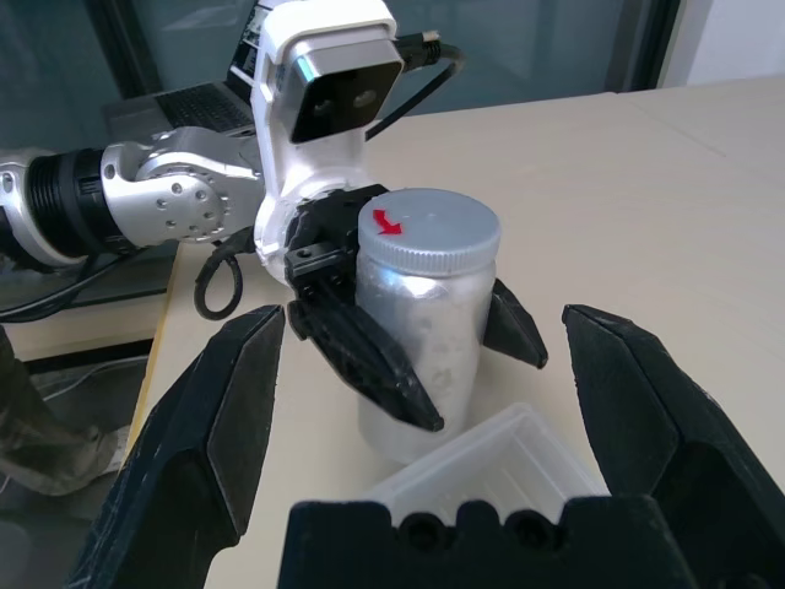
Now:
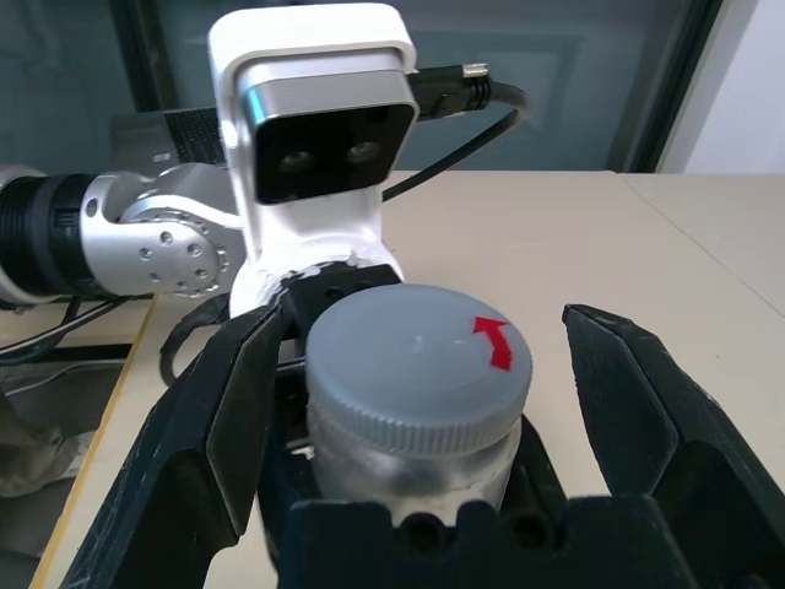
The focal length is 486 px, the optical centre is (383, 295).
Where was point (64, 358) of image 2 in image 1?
[89, 362]
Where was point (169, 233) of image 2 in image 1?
[179, 184]
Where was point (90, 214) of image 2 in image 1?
[109, 177]
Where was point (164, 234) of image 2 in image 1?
[175, 186]
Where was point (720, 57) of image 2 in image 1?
out of view
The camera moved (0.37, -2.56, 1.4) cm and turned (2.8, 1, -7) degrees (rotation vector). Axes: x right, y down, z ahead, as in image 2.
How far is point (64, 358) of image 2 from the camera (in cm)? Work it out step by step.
Match in image 1: (89, 362)
Lens distortion: small
With the camera's turn undone = (89, 362) rotated by (-2.8, -1, 7) degrees = (68, 350)
Shift in y = 350 - 358 = -8 px, too small to triangulate
Depth by eye ≈ 135.8 cm
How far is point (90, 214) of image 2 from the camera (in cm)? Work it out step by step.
Match in image 1: (109, 177)
Lens distortion: small
With the camera's turn undone = (109, 177) rotated by (-2.8, -1, 7) degrees = (116, 168)
Shift in y = 168 - 214 = -46 px
Pixels from centre = 168 - 295 = -127 px
Depth = (focal length * move down - pixels from centre * move ahead) / shift = (486 * (-2.56) - (-127) * 1.4) / (-46) = (-1244.16 - (-177.8)) / (-46) = -1066.36 / (-46) = 23.2 cm
